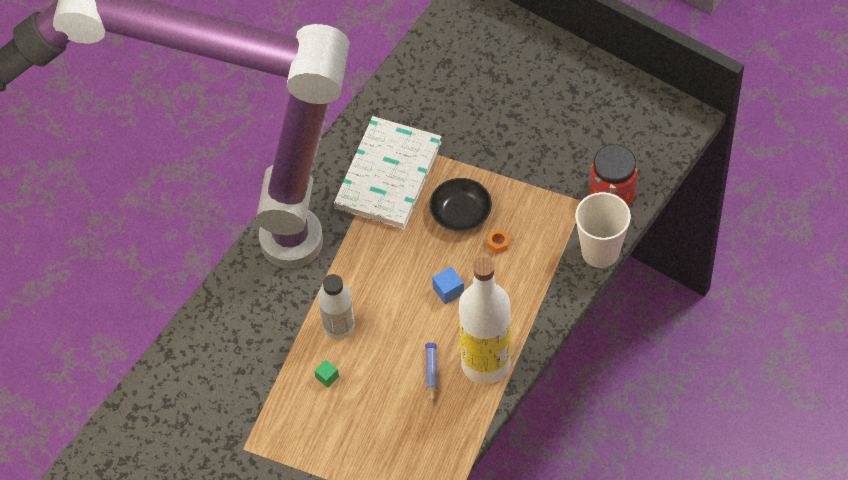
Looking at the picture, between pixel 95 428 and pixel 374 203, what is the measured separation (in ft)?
1.874

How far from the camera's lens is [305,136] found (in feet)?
10.832

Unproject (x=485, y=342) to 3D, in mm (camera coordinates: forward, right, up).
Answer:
(3378, 91, -152)

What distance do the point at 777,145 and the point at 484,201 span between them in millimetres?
979

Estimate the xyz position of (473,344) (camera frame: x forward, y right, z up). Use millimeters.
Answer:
(3393, 74, -156)

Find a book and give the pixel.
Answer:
[388, 172]

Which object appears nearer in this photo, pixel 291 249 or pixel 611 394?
pixel 291 249

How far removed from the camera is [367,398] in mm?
3493

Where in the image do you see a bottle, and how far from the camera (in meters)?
(336, 308), 3.462 meters

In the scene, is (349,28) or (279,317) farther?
(349,28)

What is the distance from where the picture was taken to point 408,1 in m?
4.624

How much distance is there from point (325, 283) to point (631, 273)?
1005mm

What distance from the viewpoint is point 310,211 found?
3.629m

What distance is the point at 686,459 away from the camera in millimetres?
4093

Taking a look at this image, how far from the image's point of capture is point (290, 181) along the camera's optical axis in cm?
341.6

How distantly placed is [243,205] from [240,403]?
3.129ft

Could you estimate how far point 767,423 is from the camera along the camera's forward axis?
4.123 metres

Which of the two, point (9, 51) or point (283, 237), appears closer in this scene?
point (9, 51)

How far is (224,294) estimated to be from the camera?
3.594m
